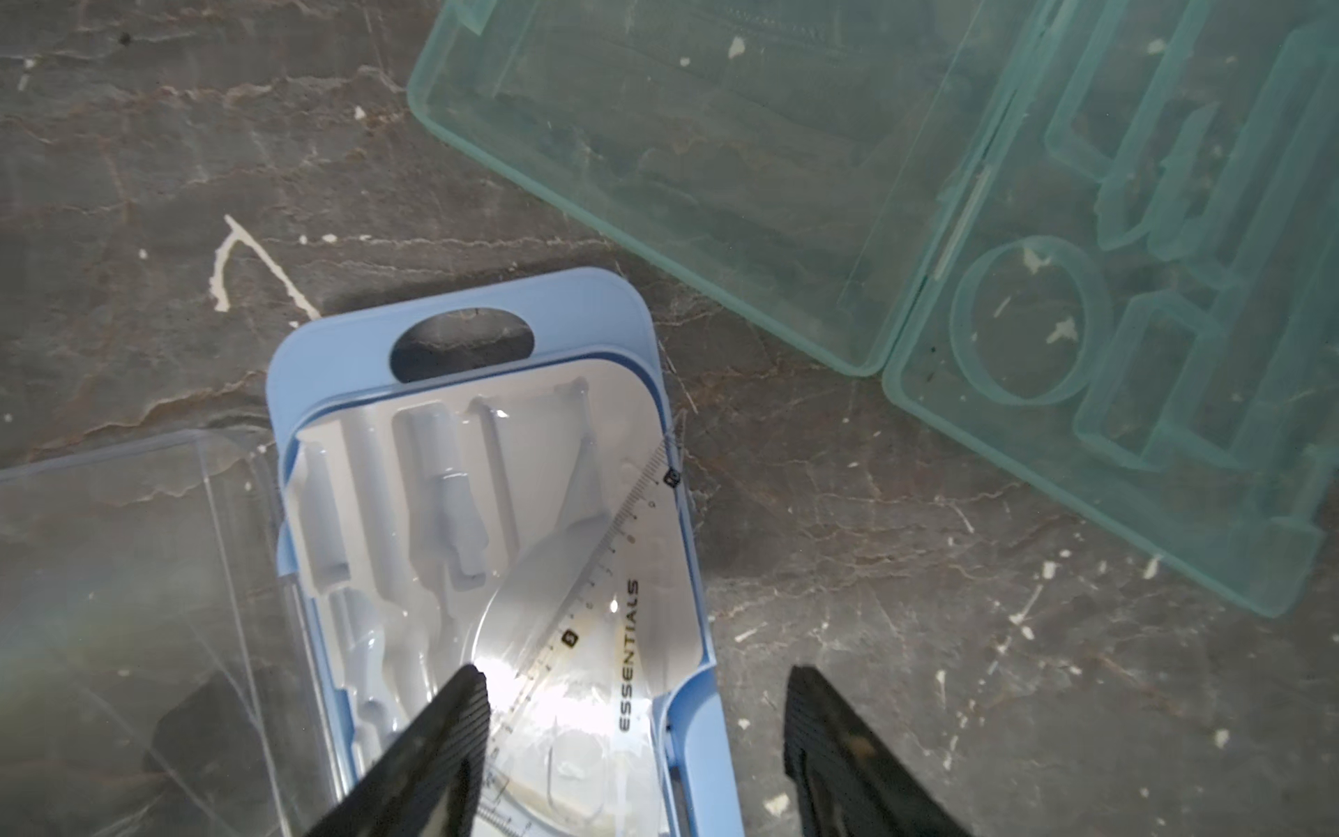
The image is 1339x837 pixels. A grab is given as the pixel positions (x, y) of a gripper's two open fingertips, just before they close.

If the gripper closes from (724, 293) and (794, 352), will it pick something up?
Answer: No

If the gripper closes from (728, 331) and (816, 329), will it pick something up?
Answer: No

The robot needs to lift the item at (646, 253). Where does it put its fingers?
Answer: [[742, 368], [777, 278]]

